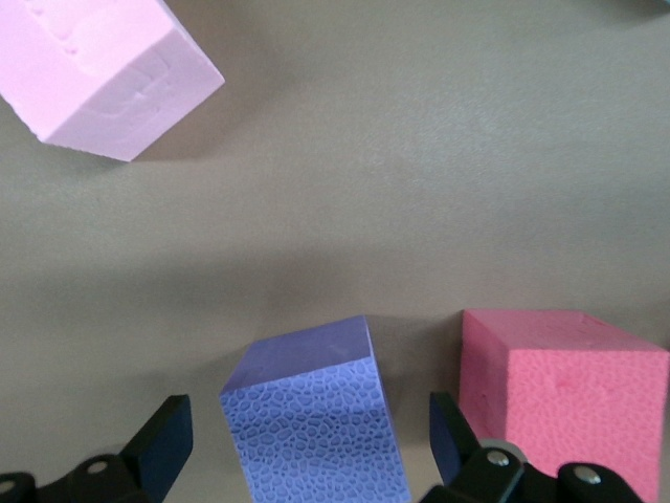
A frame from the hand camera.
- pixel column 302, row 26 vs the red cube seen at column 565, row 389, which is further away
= pixel column 302, row 26
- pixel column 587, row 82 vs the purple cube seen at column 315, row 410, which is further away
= pixel column 587, row 82
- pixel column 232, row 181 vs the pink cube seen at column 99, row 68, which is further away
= pixel column 232, row 181
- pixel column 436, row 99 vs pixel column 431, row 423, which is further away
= pixel column 436, row 99
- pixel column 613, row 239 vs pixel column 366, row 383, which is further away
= pixel column 613, row 239
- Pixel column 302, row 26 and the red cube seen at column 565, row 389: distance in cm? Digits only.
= 19.4
